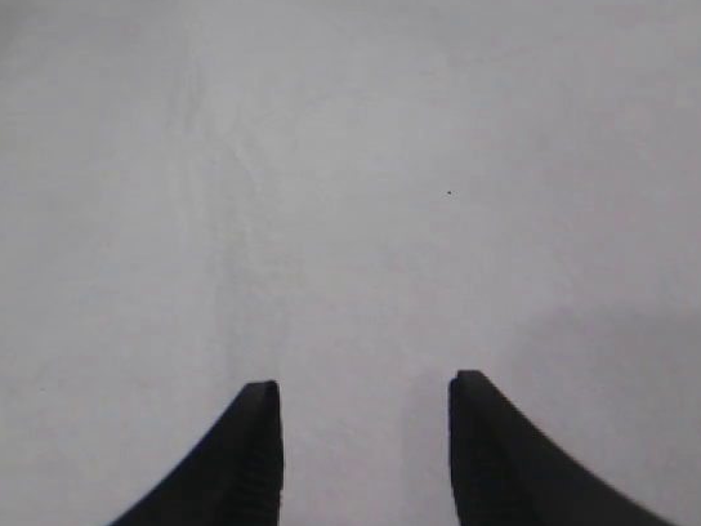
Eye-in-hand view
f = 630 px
Could you estimate how far point (547, 295) is from the camera, in centimeters? Format: JSON

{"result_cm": 22.3}

please estimate depth for point (519, 159)
Report lengths in centimeters. Format: JSON

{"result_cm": 26.0}

Estimate how far from the lens point (619, 81) is. Report lengths in centimeters. Format: JSON

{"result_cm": 27.4}

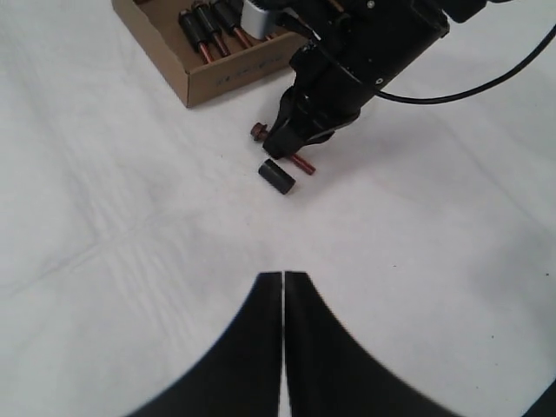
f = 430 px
Could you estimate how far point (288, 329) is from the camera, in centimeters? Format: JSON

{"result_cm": 9.8}

please estimate depth for point (345, 369)
Report lengths in centimeters. Format: JSON

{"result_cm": 7.1}

Estimate how far from the lens point (423, 346) is. Report lengths in centimeters. Format: JSON

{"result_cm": 36.8}

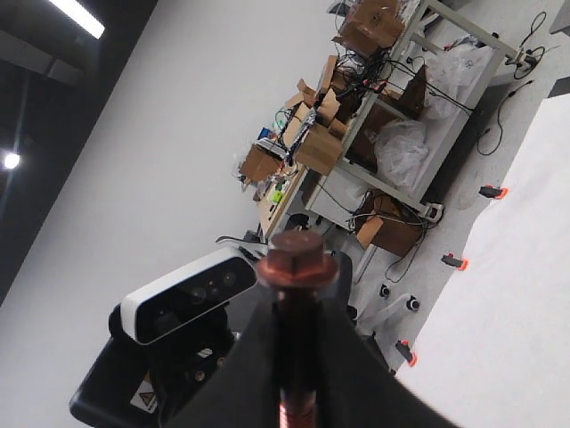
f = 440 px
Could you estimate how far point (251, 64) is from the camera, in centimeters? Format: JSON

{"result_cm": 365.5}

please estimate depth for point (93, 233)
Report lengths in centimeters. Format: JSON

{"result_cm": 366.8}

Estimate how far from the lens point (54, 358) is. Report lengths in centimeters. Format: JSON

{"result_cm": 368.9}

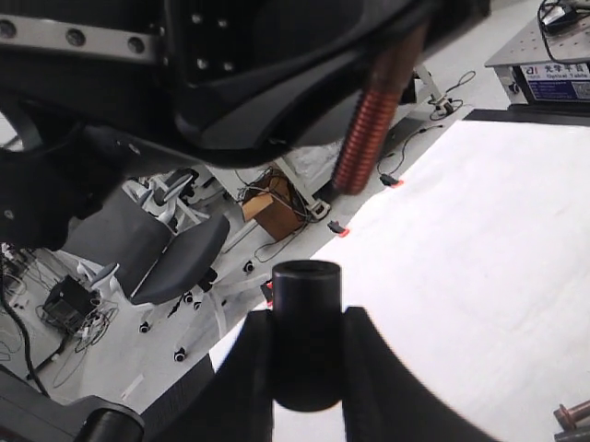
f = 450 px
Could you estimate how far point (401, 158) is from the camera, in centimeters? Format: JSON

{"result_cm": 244.2}

please estimate depth for point (170, 261)
Report lengths in centimeters. Format: JSON

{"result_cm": 227.6}

Estimate how far from the lens point (366, 27) is. Report lengths in centimeters. Format: JSON

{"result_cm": 9.8}

